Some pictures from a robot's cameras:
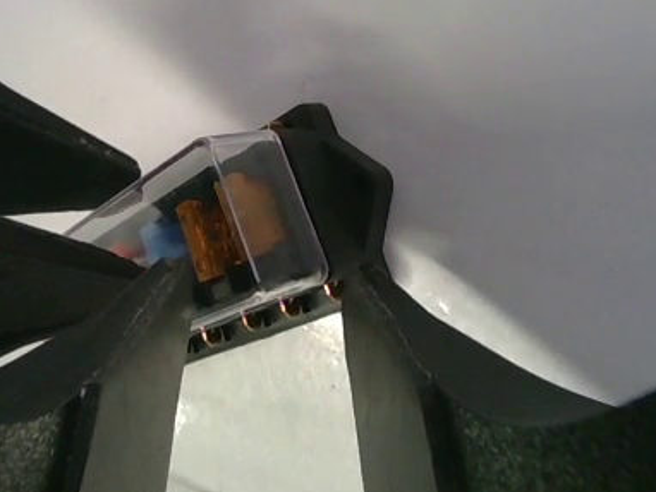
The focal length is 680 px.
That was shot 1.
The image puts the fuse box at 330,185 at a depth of 6.4 inches.
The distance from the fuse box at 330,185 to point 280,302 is 1.2 inches.
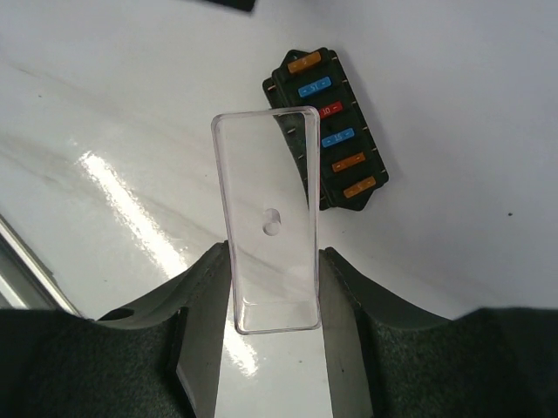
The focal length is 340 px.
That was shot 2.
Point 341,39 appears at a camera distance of 8.9 inches.
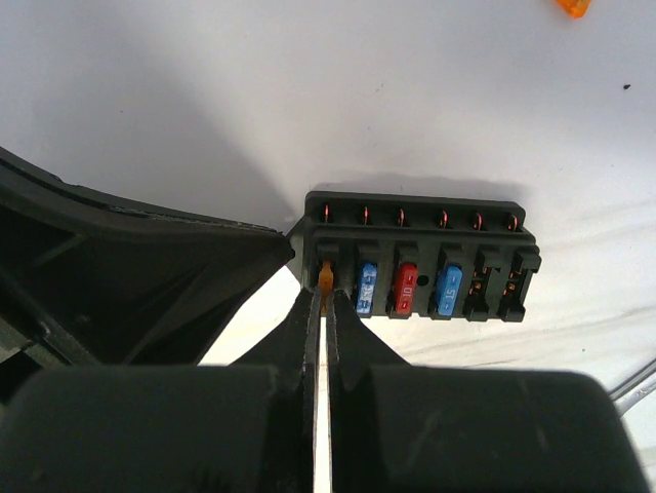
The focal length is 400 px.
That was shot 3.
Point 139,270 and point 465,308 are 4.7 inches apart.
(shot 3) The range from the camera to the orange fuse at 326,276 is 5.7 inches.
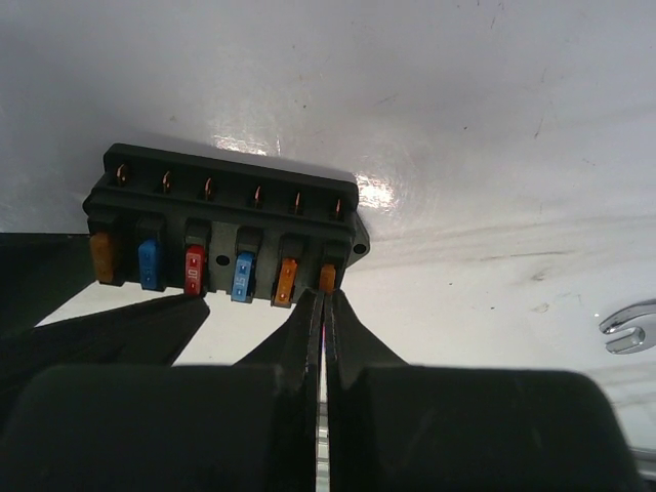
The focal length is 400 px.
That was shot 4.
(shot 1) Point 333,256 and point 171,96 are 3.5 inches apart.
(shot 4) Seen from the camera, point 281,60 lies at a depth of 5.2 inches.
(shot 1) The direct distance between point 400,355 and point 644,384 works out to 2.8 inches.
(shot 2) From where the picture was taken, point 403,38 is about 8.9 inches away.
